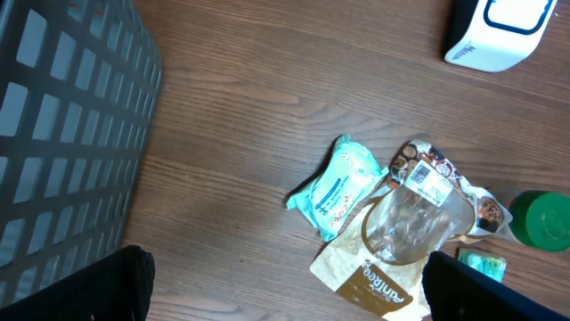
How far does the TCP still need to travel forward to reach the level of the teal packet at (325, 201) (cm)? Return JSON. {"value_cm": 22.5}
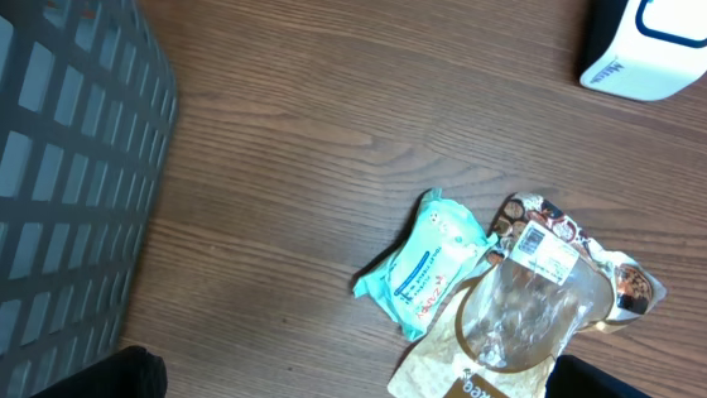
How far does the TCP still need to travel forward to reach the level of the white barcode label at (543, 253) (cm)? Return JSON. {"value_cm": 24.4}
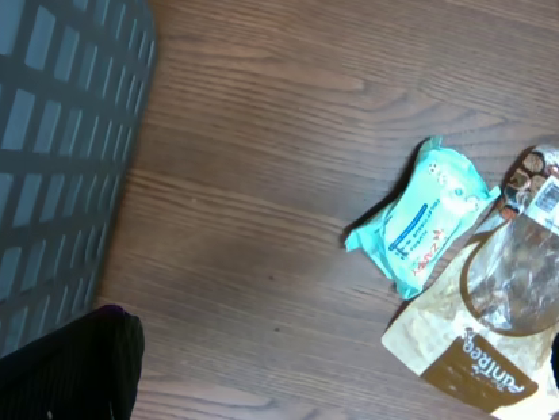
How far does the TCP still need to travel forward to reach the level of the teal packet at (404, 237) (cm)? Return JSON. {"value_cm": 22.5}
